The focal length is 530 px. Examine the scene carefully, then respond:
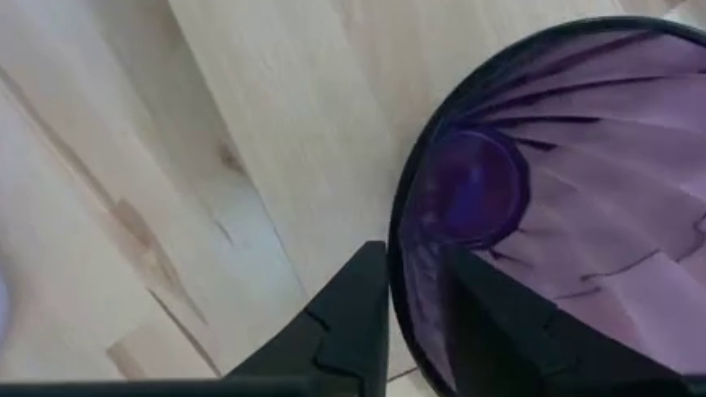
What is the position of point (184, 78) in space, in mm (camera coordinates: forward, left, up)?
(306, 97, 69)

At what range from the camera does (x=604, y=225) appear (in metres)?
0.15

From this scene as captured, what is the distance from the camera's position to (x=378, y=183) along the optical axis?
263 millimetres

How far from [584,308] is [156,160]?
0.25m

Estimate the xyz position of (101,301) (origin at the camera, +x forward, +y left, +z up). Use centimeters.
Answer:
(31.9, 14.7, -6.0)

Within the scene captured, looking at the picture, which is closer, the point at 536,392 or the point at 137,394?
the point at 137,394

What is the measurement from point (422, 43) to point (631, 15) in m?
0.14

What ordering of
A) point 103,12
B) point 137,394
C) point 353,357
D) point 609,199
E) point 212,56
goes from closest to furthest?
point 137,394 → point 353,357 → point 609,199 → point 212,56 → point 103,12

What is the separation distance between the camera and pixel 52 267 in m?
0.32

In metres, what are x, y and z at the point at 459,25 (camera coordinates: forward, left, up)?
(0.255, -0.053, 0.086)

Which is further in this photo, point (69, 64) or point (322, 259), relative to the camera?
point (69, 64)

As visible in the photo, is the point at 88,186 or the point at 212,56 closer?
the point at 212,56

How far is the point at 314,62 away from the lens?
25.9 centimetres

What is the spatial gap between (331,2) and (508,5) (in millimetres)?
88

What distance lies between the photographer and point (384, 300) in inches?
3.16

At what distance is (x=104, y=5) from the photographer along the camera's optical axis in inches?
11.93

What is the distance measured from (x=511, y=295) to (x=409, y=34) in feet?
0.66

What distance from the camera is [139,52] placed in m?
0.30

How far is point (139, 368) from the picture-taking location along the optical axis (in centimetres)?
32.2

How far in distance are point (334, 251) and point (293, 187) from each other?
0.123 ft

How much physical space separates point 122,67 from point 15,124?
0.07m

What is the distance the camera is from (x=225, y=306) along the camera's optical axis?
31.8 centimetres

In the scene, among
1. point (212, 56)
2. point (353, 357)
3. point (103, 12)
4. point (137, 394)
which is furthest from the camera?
point (103, 12)
